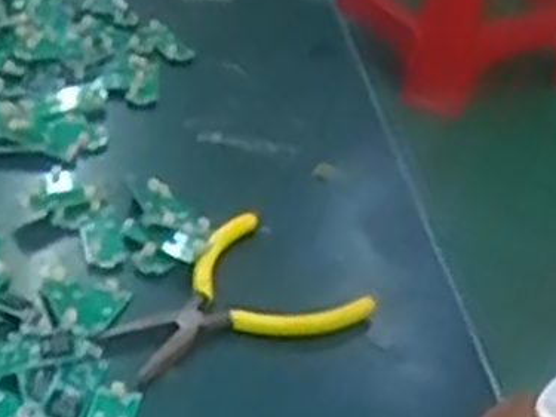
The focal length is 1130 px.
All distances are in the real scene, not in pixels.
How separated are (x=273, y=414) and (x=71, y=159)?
0.203m

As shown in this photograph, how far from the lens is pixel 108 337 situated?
1.649 feet

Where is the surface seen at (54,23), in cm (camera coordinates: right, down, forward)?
(-14.6, -12.1, 73.1)

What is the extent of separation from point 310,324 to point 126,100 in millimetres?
215

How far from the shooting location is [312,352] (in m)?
0.527

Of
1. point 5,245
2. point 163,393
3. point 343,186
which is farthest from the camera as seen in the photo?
point 343,186

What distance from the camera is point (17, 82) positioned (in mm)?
664

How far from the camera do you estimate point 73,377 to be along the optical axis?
0.482 metres

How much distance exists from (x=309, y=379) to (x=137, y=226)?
4.85 inches

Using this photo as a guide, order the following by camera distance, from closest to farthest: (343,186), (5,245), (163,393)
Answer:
1. (163,393)
2. (5,245)
3. (343,186)

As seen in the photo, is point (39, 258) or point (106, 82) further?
point (106, 82)

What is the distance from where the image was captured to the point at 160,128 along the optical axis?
680mm

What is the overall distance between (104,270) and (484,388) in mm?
187

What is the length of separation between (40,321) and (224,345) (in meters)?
0.084

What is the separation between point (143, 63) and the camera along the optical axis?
709mm

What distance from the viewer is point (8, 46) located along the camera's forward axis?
677 millimetres

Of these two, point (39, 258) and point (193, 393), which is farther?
point (39, 258)

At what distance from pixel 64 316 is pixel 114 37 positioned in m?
0.273

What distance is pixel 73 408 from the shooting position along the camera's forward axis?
0.468 metres

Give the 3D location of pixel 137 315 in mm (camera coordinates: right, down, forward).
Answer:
(-65, 49, 521)

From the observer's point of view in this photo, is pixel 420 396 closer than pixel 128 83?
Yes

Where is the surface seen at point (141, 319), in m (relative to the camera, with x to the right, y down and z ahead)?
(-0.062, 0.051, 0.518)

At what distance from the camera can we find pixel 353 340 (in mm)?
532
